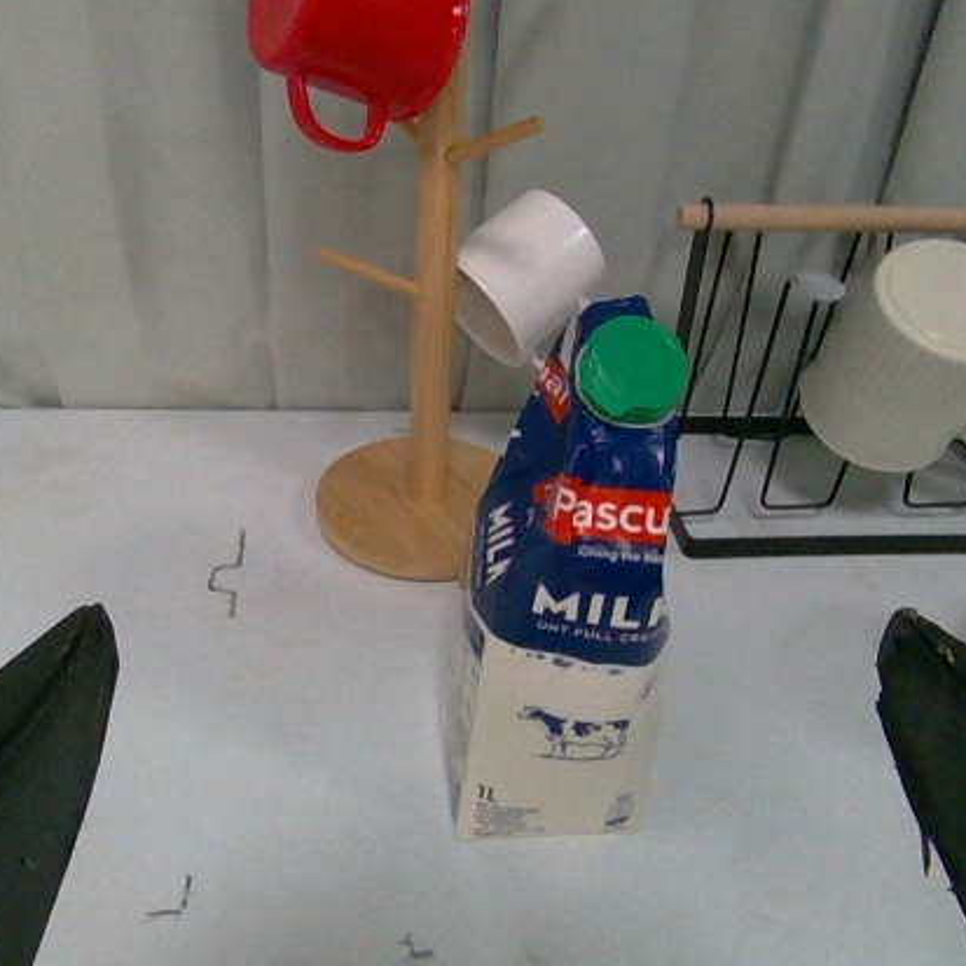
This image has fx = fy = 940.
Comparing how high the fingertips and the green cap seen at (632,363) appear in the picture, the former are lower.
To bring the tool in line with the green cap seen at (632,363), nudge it right.
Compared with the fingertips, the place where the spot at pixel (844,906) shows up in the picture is lower.
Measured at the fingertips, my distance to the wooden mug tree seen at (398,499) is 0.426 m.
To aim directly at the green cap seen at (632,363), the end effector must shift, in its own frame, down.
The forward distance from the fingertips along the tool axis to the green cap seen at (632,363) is 0.160 m.
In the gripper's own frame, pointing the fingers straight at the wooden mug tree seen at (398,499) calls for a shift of 0.006 m to the left and 0.233 m down.
